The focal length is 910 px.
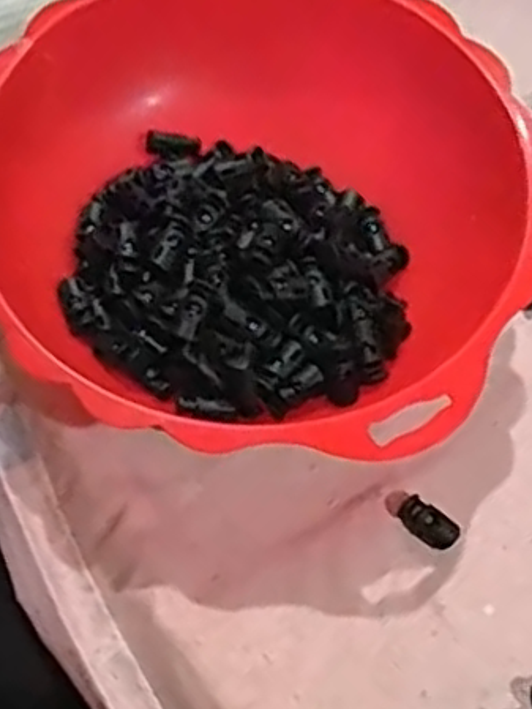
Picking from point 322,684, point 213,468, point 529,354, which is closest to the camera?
point 322,684

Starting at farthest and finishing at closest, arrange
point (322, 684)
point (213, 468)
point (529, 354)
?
point (529, 354) → point (213, 468) → point (322, 684)

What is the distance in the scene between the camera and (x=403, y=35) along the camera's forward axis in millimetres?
438

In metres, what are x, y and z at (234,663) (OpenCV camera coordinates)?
(-0.013, 0.130, 0.368)

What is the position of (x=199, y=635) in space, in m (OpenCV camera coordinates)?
(-0.028, 0.119, 0.372)

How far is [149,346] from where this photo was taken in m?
0.395

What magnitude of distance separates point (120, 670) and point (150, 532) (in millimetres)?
62

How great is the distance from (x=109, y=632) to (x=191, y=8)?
0.289 meters

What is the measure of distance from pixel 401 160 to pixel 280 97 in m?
0.068

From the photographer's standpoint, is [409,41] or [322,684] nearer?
[322,684]

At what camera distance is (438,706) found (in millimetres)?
371

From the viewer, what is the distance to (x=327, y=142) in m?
0.467

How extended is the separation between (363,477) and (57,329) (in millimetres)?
155

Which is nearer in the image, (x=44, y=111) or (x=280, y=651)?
(x=280, y=651)

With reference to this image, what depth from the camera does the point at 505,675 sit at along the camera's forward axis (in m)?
0.382

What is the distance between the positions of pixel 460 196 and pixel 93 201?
0.558ft

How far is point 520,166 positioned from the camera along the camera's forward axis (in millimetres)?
401

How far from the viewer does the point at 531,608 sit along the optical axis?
399 millimetres

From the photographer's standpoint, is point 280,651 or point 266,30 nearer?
point 280,651

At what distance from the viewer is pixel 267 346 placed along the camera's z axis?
395 millimetres

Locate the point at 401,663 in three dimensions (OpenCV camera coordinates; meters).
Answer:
(0.058, 0.132, 0.378)

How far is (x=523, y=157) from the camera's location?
40.1cm

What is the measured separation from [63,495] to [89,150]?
16.5 centimetres
